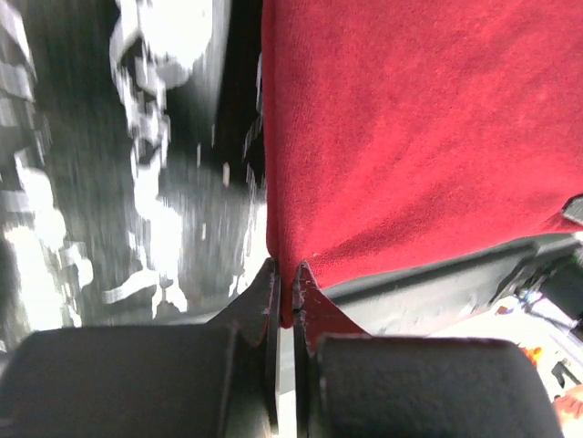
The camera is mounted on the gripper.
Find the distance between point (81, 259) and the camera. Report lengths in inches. About 5 inches.
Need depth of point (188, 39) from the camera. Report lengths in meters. About 0.10 meters.
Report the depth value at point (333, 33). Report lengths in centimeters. About 11 centimeters.
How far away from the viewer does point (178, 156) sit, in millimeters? About 129 millimeters.
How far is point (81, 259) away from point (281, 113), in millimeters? About 96 millimeters.
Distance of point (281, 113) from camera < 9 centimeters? No.
